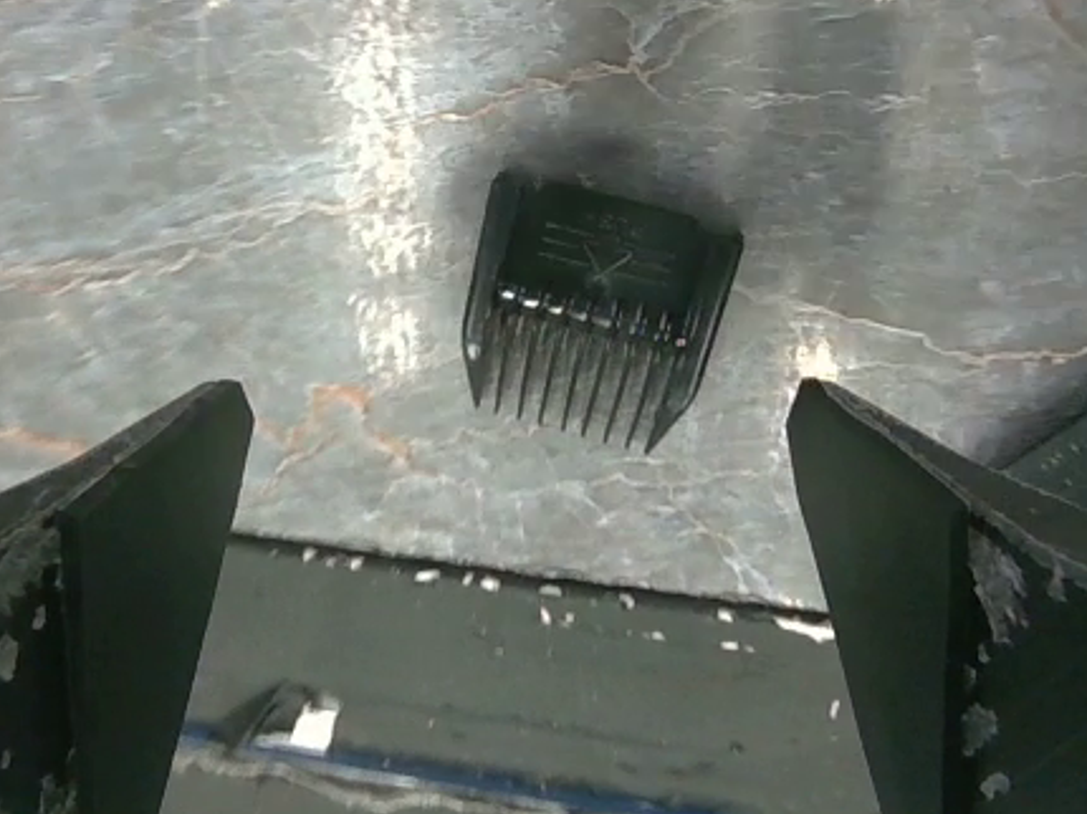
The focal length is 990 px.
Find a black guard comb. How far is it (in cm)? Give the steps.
Position in the image: (600, 289)
Edges: (474, 281), (711, 345)
Span in pixels = sqrt((711 - 474)^2 + (345 - 281)^2) = 245 px
Physical span ≈ 4.7 cm
Distance from the camera = focal length * physical span / span in pixels = 990 * 4.7 / 245 = 19.0 cm
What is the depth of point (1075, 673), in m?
0.074
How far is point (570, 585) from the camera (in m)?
0.226
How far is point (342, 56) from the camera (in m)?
0.195
